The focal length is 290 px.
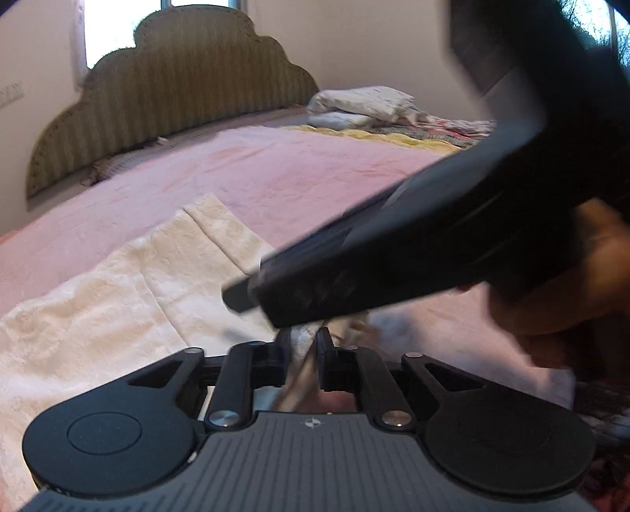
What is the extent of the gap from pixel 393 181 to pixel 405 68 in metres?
1.708

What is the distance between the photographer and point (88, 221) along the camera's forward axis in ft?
1.273

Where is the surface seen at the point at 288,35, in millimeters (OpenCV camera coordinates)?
(-177, -1606, 1603)

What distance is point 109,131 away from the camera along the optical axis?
1051 millimetres

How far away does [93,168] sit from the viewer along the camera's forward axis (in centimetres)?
102.1

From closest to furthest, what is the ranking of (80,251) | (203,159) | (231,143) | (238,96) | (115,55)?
(80,251) → (203,159) → (231,143) → (115,55) → (238,96)

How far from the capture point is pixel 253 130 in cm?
84.0

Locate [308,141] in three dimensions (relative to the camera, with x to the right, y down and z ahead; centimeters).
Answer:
(-1.1, -29.2, 66.1)

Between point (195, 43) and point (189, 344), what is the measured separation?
5.589ft

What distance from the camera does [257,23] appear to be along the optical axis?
1.400m

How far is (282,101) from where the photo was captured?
5.922 ft

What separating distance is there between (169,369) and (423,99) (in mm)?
2056

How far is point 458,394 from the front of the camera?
6.5 cm

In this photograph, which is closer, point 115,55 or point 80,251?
point 80,251

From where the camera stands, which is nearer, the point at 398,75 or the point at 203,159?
the point at 203,159

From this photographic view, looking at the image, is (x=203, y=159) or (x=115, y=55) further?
(x=115, y=55)

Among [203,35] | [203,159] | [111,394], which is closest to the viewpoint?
[111,394]

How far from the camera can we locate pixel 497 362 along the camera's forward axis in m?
0.157

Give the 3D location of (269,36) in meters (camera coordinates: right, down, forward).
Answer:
(-0.296, -1.514, 1.511)

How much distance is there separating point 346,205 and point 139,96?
1389 millimetres

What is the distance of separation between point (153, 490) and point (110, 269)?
23.1cm

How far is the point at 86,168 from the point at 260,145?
1.031m

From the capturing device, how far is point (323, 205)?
356 mm
